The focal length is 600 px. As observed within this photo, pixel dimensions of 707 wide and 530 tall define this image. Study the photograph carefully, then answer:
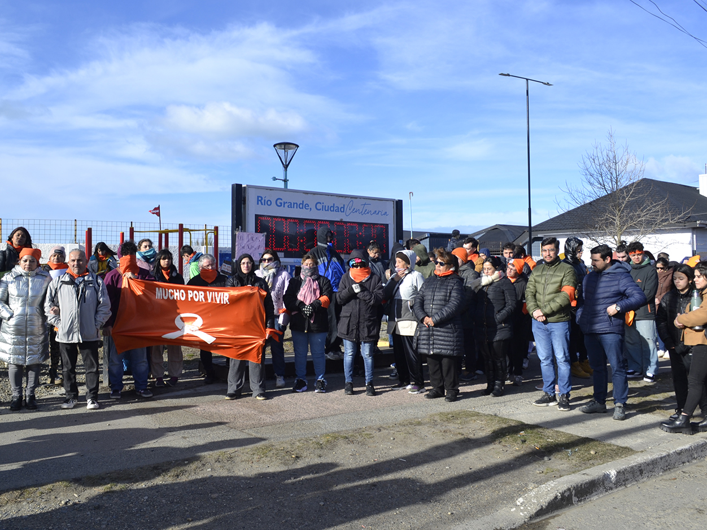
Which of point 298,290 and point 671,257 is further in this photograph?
point 671,257

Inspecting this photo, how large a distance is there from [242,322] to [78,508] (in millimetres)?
3955

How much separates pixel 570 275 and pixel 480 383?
264 cm

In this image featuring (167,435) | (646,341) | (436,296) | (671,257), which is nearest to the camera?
(167,435)

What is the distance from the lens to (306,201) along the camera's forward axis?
48.4ft

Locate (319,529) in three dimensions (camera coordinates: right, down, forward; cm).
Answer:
(-23, 179, 407)

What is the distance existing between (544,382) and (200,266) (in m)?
4.92

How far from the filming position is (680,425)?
6.45 meters

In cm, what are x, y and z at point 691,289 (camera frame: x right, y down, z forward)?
(364, 26, 661)

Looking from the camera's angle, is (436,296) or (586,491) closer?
(586,491)

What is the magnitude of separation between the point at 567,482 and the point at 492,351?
351 cm

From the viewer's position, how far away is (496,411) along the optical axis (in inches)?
286

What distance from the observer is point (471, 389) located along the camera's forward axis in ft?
28.5

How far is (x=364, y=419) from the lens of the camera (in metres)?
6.81

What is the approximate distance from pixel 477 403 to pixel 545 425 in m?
1.20

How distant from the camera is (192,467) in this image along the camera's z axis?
199 inches

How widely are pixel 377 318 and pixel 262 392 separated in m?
1.88

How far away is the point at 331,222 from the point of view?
15.0 meters

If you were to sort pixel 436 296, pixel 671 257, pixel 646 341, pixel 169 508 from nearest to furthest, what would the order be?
pixel 169 508 < pixel 436 296 < pixel 646 341 < pixel 671 257

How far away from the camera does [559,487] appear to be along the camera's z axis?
4.79 metres

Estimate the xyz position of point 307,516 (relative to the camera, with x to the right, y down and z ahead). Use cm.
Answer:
(-33, 177, 424)

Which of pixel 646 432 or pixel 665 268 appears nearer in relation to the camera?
pixel 646 432

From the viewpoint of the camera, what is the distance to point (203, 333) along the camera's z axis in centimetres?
798
